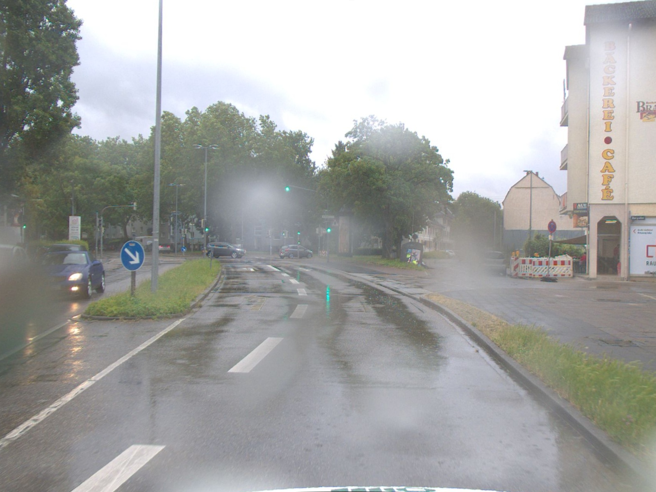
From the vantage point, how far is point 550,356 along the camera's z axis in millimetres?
7801

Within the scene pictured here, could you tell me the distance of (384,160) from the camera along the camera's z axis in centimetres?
5200

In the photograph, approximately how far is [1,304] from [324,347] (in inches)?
570

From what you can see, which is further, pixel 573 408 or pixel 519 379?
pixel 519 379

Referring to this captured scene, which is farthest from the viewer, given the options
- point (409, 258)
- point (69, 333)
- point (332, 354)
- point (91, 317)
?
point (409, 258)

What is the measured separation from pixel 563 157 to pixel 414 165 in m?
14.6

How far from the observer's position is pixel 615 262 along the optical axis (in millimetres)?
38084

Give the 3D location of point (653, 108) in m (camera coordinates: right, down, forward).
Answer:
(16.01, -6.44, 32.05)

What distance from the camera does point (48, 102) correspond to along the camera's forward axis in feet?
113

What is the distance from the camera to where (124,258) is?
1368cm

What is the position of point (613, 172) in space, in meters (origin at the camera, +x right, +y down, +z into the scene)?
(14.31, -3.51, 32.67)

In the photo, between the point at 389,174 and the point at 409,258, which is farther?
the point at 389,174

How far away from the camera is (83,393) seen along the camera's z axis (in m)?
6.67

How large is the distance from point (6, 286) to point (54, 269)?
289cm

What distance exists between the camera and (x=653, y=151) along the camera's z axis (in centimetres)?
3204

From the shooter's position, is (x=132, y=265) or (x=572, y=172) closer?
(x=132, y=265)

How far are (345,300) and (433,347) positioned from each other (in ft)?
181

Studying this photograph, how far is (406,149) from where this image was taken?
4937cm

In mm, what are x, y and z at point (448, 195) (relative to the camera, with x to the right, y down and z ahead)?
(9606, -3805, 52359)

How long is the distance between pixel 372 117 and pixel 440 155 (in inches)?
247

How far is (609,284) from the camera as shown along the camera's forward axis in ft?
87.8

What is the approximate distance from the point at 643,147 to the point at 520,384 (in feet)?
94.9

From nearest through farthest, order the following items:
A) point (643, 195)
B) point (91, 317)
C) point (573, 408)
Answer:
point (573, 408)
point (91, 317)
point (643, 195)
